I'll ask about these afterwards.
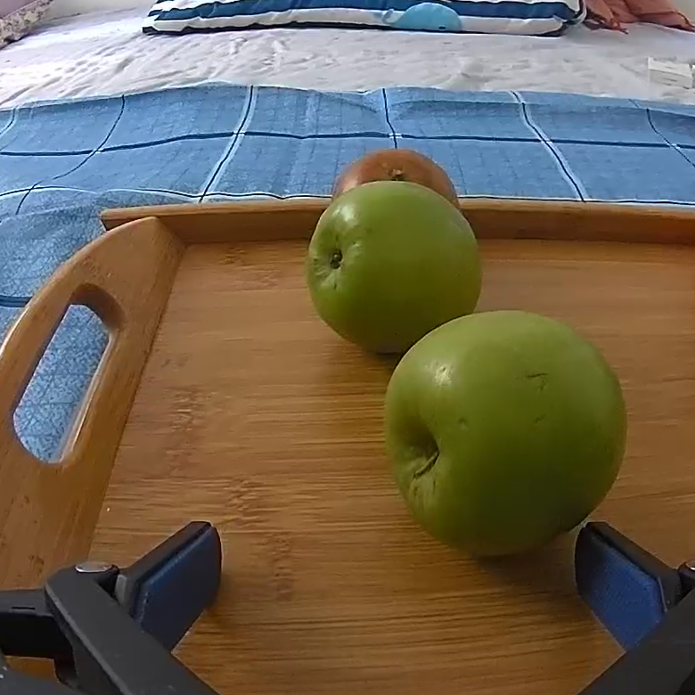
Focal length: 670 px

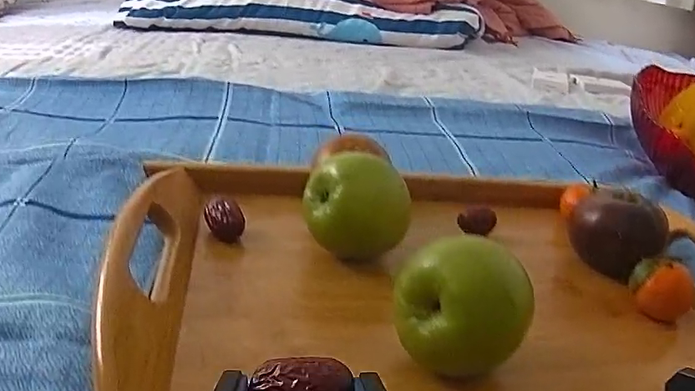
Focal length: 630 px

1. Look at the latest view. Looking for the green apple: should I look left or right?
right
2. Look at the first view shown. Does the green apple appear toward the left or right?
right
